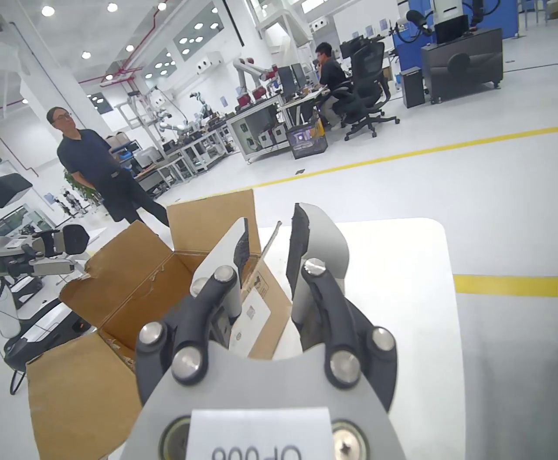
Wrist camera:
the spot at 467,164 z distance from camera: 5 ft
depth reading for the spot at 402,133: 8 ft
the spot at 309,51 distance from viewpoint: 17 ft
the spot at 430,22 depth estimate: 8 ft
